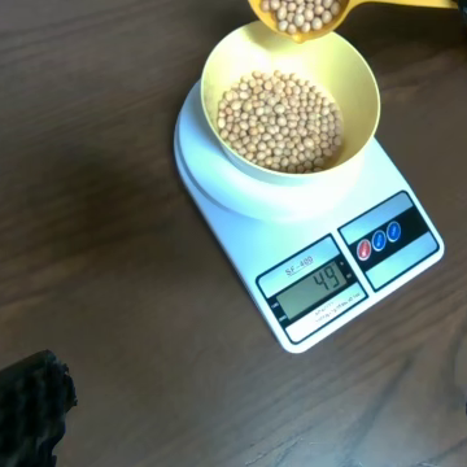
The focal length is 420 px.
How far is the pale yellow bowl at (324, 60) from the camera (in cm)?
27.7
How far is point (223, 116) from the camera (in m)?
0.30
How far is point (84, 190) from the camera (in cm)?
32.6
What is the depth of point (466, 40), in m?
0.42
